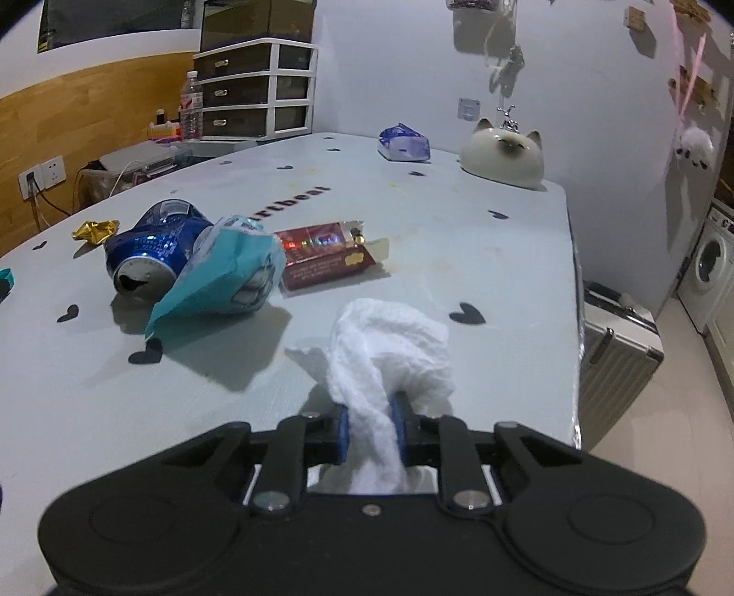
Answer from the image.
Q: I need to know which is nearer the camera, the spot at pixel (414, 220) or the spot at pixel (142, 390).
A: The spot at pixel (142, 390).
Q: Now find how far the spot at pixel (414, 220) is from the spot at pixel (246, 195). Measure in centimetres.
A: 23.4 centimeters.
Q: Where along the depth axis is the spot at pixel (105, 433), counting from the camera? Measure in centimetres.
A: 13.7 centimeters.
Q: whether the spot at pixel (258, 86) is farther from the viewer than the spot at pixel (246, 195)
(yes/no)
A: Yes.
